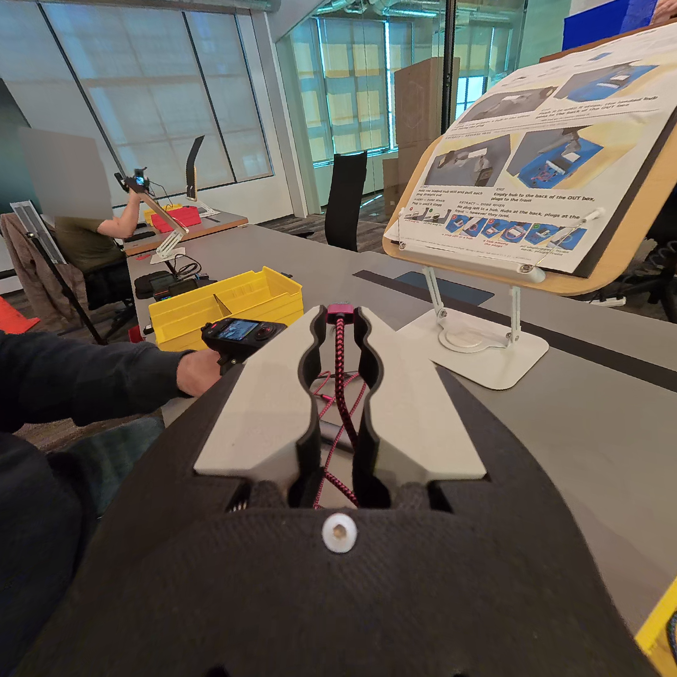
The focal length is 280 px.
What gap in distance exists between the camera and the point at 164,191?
4.37 meters

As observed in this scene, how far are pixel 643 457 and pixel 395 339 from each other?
39.0 centimetres

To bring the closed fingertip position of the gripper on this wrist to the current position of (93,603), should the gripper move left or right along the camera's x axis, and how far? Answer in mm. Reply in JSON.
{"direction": "left", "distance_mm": 39}

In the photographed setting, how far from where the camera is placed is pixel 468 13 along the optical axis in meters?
4.16

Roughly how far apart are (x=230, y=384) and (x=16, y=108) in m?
4.27

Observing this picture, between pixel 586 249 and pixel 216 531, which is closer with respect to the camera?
pixel 216 531

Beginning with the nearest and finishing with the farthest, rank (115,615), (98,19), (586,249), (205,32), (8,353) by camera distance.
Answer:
(115,615), (586,249), (8,353), (98,19), (205,32)

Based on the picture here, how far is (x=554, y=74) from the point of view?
43.4 centimetres

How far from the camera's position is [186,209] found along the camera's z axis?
78.61 inches

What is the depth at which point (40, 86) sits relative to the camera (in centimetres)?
333.0

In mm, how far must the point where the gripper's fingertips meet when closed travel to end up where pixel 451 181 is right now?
421

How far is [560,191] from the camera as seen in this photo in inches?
13.60

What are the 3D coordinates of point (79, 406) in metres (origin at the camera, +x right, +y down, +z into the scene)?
(-0.333, 0.087, 0.365)

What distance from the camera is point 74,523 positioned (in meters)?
0.29

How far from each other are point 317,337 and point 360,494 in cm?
26.1

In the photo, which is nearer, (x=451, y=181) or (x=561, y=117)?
(x=561, y=117)

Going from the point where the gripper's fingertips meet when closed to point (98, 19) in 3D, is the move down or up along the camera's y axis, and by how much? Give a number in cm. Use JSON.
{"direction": "up", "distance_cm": 378.7}

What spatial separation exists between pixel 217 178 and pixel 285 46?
214.5 centimetres

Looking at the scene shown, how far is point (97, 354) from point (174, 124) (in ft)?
17.45

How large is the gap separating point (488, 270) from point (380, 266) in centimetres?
55.2

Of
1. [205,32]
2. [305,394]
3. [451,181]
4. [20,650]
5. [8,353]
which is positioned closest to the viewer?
[305,394]

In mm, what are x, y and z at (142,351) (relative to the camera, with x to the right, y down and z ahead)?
(-272, 17, 394)

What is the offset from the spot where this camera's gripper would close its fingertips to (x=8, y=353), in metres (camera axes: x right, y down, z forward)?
(-0.389, 0.033, 0.182)

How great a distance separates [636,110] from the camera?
315mm

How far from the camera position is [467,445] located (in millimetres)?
69

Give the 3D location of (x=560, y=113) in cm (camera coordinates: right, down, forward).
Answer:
(29.0, -29.4, 37.0)
